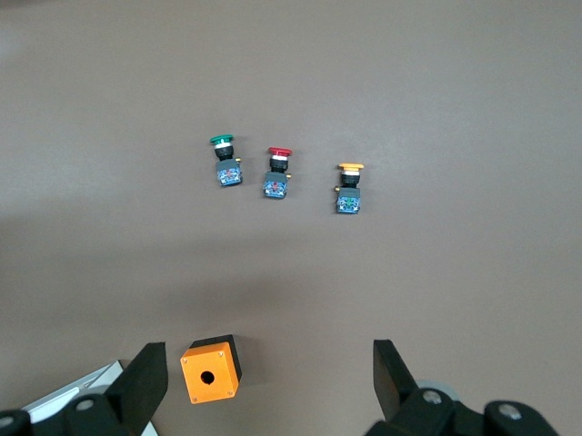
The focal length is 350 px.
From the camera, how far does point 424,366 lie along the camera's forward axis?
1.949 feet

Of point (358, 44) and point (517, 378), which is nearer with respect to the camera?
point (358, 44)

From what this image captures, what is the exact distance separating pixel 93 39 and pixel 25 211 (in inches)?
12.36

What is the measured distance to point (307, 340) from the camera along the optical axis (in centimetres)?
60.1

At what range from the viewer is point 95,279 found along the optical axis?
60.9 cm

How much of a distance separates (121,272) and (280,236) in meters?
0.284

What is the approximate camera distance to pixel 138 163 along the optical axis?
1.919ft

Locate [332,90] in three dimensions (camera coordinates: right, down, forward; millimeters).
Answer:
(62, -205, 558)

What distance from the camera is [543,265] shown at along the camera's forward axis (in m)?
0.566

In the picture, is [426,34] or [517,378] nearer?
[426,34]

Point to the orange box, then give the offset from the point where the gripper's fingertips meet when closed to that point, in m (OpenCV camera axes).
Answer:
(210, 369), offset (-0.118, 0.174, 0.383)

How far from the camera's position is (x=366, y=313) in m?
0.591

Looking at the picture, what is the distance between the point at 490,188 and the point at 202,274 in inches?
19.43

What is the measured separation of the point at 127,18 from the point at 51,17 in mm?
127

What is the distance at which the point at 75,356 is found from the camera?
62.5 cm

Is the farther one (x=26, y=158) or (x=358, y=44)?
(x=26, y=158)

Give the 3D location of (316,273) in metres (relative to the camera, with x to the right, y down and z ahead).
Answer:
(0.040, 0.091, 0.588)

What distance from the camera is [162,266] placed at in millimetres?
600
